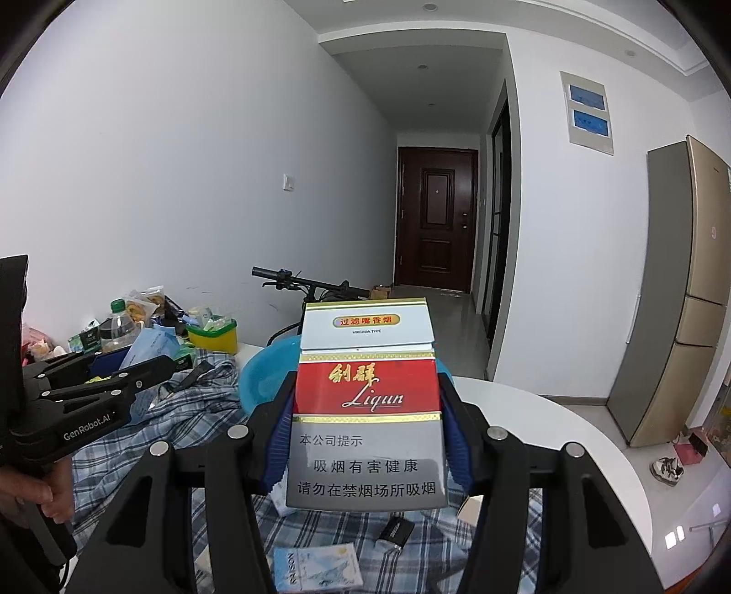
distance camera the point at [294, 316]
approx. 169.6 centimeters
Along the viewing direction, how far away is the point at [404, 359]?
approx. 10.7 centimeters
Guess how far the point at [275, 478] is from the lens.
approx. 7.0 centimeters
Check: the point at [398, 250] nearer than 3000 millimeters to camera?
nope
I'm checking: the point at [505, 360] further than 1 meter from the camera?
yep
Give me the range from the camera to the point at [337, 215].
approx. 211.4 centimeters
